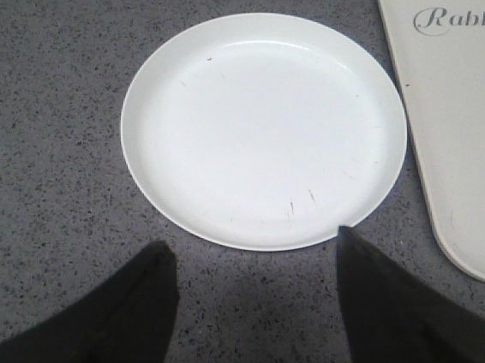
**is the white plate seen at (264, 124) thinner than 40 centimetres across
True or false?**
True.

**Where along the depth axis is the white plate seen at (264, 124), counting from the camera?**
29.3 centimetres, roughly.

